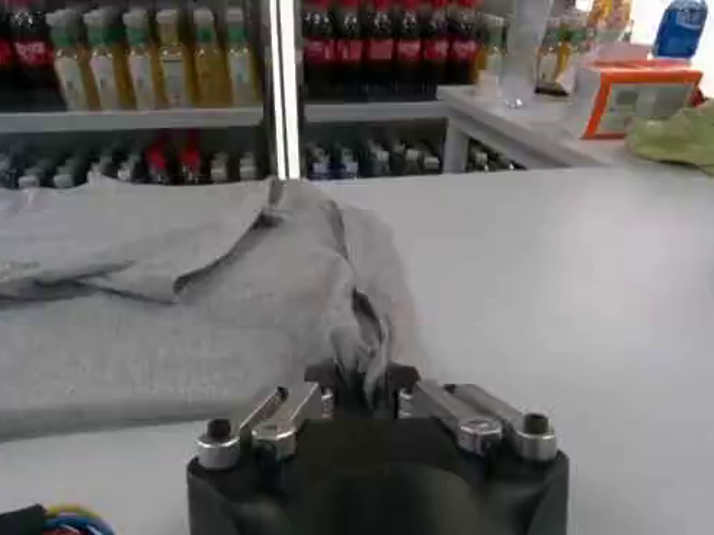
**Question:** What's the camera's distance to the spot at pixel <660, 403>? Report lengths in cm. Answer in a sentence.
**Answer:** In this image, the depth of the spot at pixel <660, 403> is roughly 19.1 cm.

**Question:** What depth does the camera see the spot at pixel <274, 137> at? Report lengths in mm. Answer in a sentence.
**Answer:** The camera is separated from the spot at pixel <274, 137> by 1110 mm.

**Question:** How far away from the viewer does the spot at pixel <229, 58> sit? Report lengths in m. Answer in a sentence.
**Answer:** Measured from the camera, the spot at pixel <229, 58> is 1.014 m away.

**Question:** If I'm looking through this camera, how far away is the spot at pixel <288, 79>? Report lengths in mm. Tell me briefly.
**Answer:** The spot at pixel <288, 79> sits 1038 mm from the camera.

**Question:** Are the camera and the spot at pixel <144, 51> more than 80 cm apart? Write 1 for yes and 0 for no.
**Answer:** 1

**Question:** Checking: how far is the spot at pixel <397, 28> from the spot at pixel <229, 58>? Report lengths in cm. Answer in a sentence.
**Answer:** The direct distance between the spot at pixel <397, 28> and the spot at pixel <229, 58> works out to 39.1 cm.

